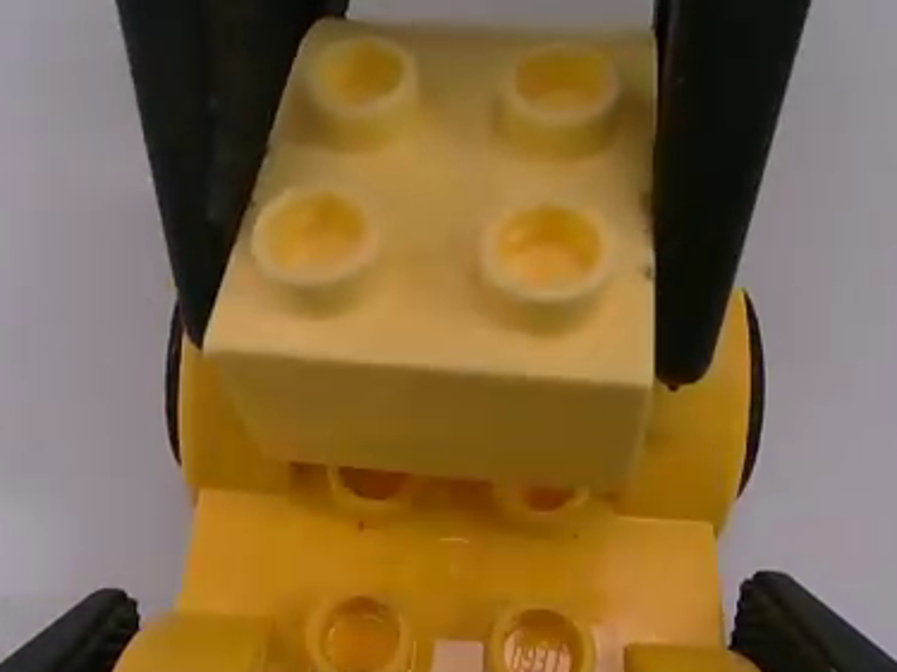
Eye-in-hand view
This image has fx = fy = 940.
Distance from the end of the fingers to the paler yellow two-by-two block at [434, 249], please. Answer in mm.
Looks like 44 millimetres.

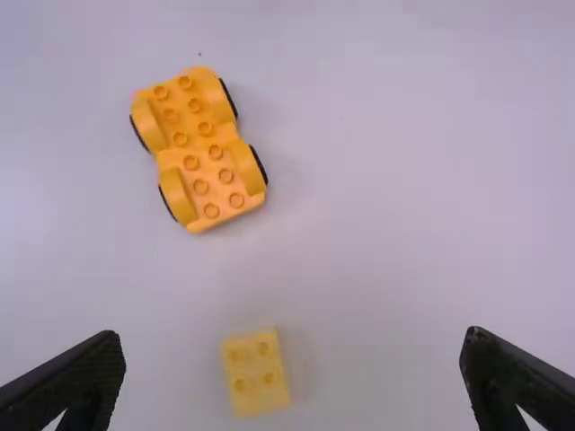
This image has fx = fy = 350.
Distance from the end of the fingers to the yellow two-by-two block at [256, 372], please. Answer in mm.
Looks like 113 millimetres.

